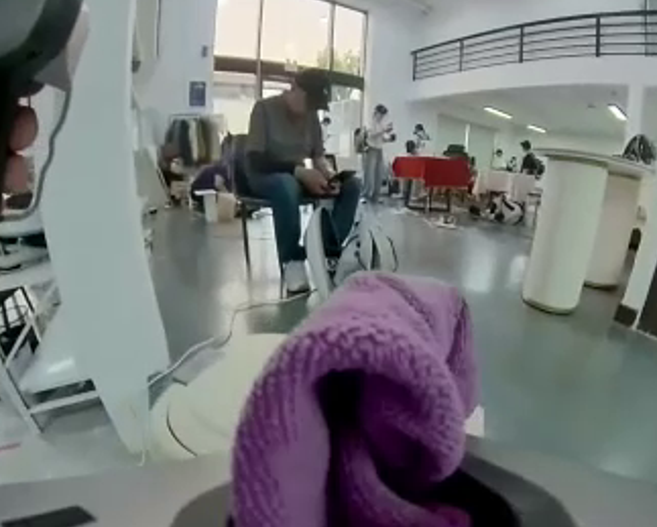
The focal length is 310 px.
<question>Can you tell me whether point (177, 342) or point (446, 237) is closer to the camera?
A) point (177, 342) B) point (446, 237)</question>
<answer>A</answer>
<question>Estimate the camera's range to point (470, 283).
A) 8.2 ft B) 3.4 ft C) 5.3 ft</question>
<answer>C</answer>
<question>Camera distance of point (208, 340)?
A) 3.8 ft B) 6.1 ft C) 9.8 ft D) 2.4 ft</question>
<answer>A</answer>
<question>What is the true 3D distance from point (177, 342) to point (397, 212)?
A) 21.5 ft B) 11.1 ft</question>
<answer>B</answer>
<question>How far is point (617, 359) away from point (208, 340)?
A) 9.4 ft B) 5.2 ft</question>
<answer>B</answer>
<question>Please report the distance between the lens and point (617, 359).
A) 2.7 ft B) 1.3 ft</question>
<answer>A</answer>
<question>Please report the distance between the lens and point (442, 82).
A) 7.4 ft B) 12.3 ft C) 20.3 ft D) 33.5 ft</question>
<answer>C</answer>
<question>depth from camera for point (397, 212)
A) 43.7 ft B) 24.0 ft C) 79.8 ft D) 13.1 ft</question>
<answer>D</answer>
